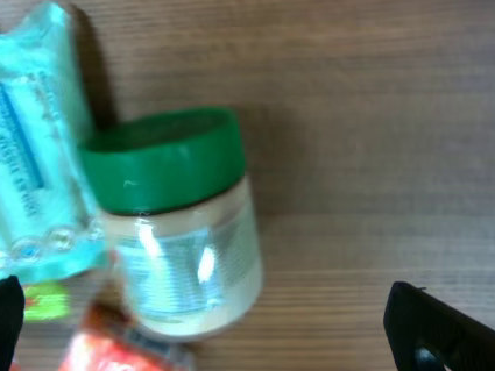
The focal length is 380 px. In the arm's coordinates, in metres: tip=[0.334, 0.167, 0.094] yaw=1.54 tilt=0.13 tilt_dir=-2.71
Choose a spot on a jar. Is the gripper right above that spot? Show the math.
Jar: pixel (164, 163)
Going straight down, the gripper lands at: (211, 219)
Error right in the picture ~ -0.017 m
Error up in the picture ~ 0.021 m
Picture right, in the arm's axes = (cos(yaw), sin(yaw)) = (cos(1.54), sin(1.54)) = (0.031, 1.000)
Picture up, in the arm's axes = (-sin(yaw), cos(yaw)) = (-1.000, 0.031)
Move = error right * picture right + error up * picture up = -0.017 * (0.031, 1.000) + 0.021 * (-1.000, 0.031) = (-0.022, -0.016) m
Target = tip + move = (0.334, 0.167) + (-0.022, -0.016) = (0.312, 0.151) m
Length of the move = sqrt((-0.022)**2 + (-0.016)**2) = 0.027 m
Lined up (within 0.02 m)? 0.027 >= 0.02, so no
